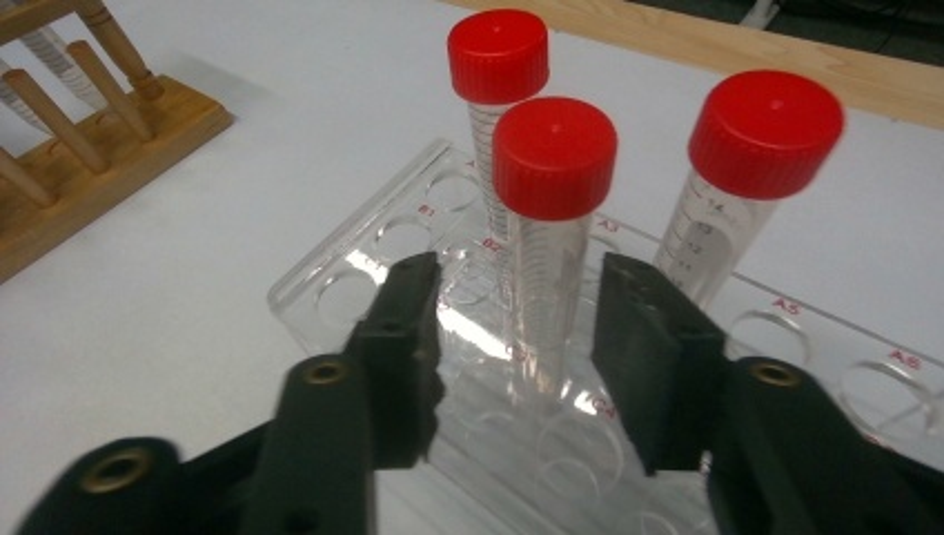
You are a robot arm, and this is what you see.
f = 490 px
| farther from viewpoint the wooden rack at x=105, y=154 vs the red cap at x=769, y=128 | the wooden rack |
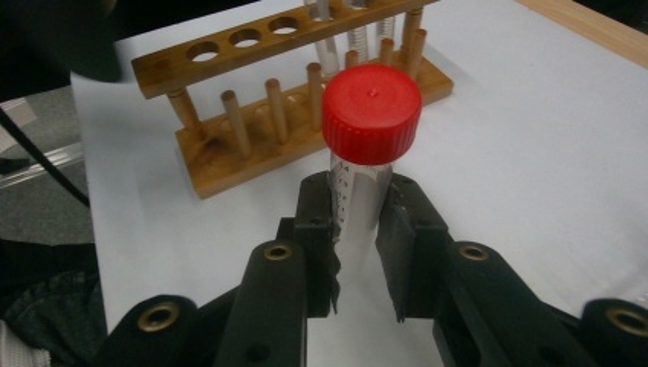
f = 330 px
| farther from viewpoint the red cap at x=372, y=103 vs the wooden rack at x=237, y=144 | the wooden rack |
